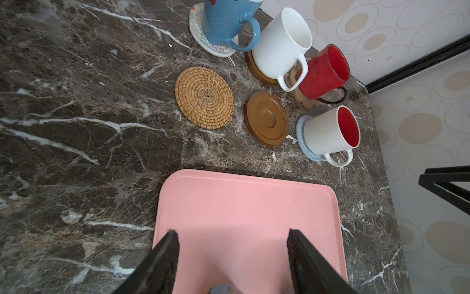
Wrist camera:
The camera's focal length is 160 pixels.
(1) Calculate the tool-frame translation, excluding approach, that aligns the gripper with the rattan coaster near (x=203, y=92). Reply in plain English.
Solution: The sideways and vertical offset from the gripper's axis to the rattan coaster near (x=203, y=92) is 4.7 centimeters left and 4.0 centimeters up.
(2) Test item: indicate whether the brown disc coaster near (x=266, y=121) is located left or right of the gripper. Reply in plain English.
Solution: To line up with the brown disc coaster near (x=266, y=121), the gripper must shift right.
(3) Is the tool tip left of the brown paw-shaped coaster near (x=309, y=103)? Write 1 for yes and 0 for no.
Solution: 1
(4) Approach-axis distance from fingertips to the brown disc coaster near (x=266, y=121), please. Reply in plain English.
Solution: In the pointing direction, the distance still to close between the jaws and the brown disc coaster near (x=266, y=121) is 26.1 centimeters.
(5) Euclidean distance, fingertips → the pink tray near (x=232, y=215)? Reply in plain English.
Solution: From the end effector fingertips to the pink tray near (x=232, y=215) it is 17.1 centimeters.
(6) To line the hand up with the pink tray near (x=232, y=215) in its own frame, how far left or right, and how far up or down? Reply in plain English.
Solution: The in-plane displacement from the gripper axis to the pink tray near (x=232, y=215) amounts to 0.2 centimeters right and 11.8 centimeters down.
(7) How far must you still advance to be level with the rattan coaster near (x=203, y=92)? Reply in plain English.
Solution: The fingertips would draw level with the rattan coaster near (x=203, y=92) after a forward move of 22.9 centimeters.
